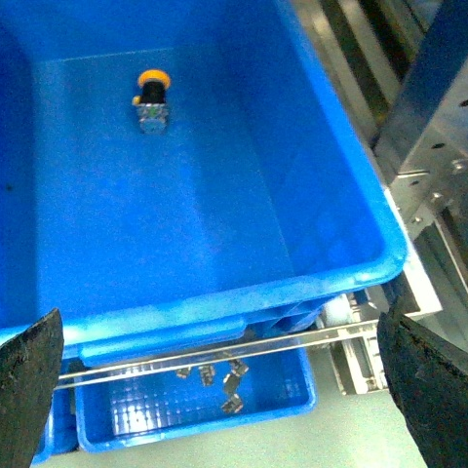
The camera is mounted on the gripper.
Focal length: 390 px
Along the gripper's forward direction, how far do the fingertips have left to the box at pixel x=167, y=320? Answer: 3.9 in
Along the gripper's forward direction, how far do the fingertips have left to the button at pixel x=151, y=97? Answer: 16.9 in
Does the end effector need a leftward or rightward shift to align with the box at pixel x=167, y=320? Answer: Left
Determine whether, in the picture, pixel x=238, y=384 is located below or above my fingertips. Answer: Below
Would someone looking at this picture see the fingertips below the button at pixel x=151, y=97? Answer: Yes
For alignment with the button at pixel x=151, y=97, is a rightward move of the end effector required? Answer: No
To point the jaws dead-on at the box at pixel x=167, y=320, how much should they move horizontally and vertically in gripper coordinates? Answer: 0.8 in left and 3.4 in down
